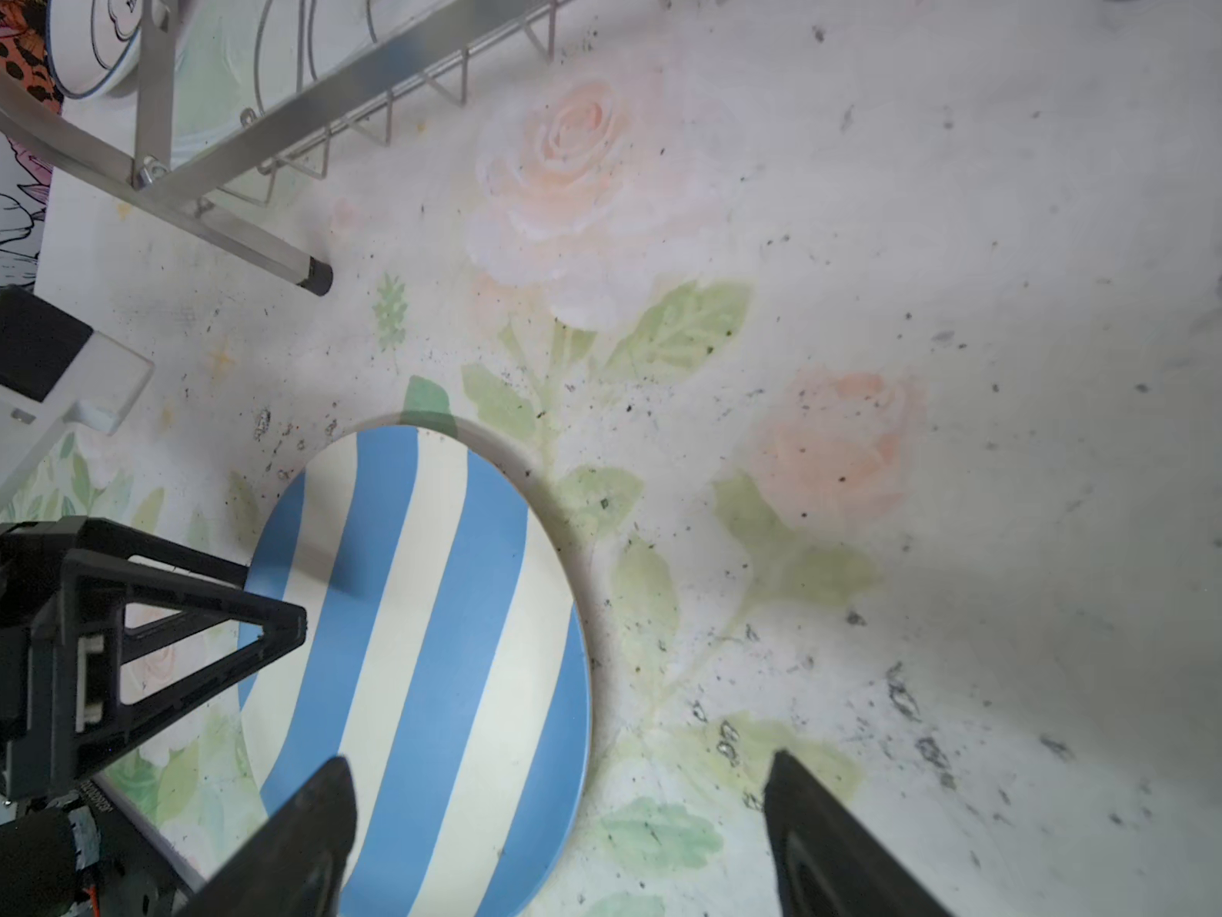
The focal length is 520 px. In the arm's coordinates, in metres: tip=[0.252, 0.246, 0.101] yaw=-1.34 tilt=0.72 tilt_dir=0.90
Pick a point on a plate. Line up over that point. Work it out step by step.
Plate: at (427, 640)
Where the gripper would land: (689, 666)
Error right in the image ≈ -0.113 m
Error up in the image ≈ -0.002 m
Image right, in the arm's axes = (cos(yaw), sin(yaw)) = (cos(-1.34), sin(-1.34)) = (0.229, -0.973)
Image up, in the arm's axes = (-sin(yaw), cos(yaw)) = (0.973, 0.229)
Move = error right × image right + error up × image up = -0.113 × (0.229, -0.973) + (-0.002) × (0.973, 0.229) = (-0.028, 0.109) m
New position = tip + move = (0.252, 0.246) + (-0.028, 0.109) = (0.224, 0.355) m
Length of the move = √((-0.028)² + 0.109²) = 0.113 m
Lined up before the move (within 0.02 m)? 0.113 ≥ 0.02, so no
